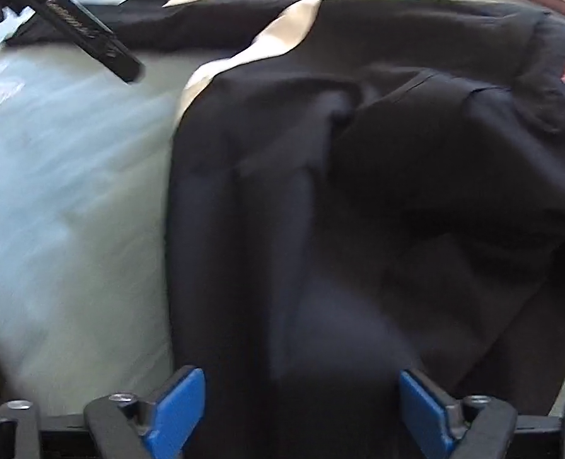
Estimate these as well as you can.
[INFO] point (451,316) distance to camera: 21.8 cm
[INFO] point (120,205) z-depth: 28.4 cm
[INFO] point (125,342) depth estimate: 21.5 cm
[INFO] point (185,141) distance from lens: 26.0 cm
[INFO] point (553,115) camera distance: 24.5 cm
[INFO] point (392,29) observed depth: 36.4 cm
